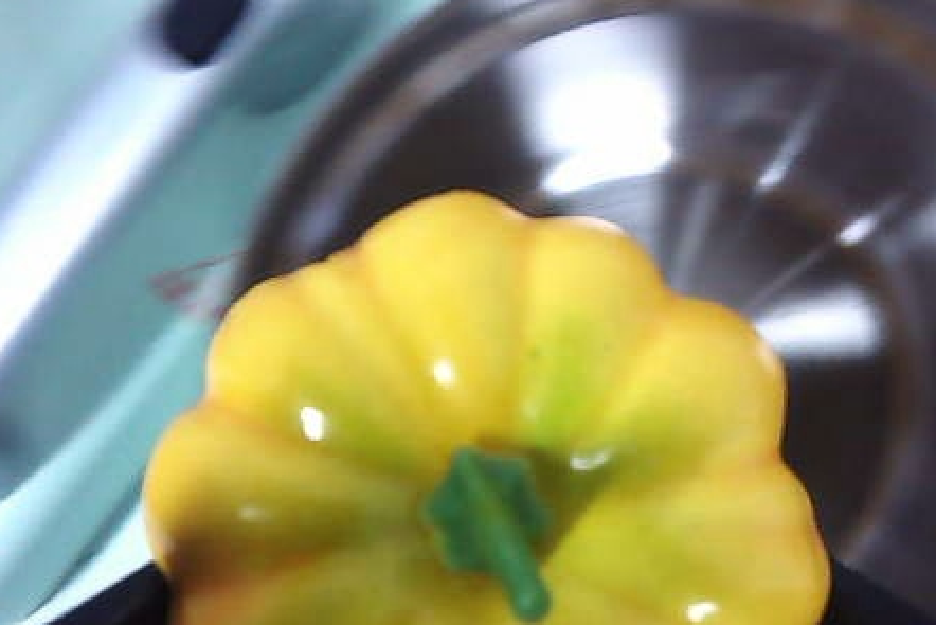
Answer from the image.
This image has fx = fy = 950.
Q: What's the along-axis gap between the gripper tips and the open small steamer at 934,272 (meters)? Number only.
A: 0.068
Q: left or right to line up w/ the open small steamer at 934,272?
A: right
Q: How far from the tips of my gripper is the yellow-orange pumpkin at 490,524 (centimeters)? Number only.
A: 4.3
